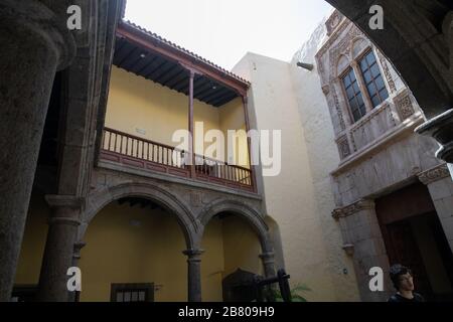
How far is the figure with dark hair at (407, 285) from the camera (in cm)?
246.3
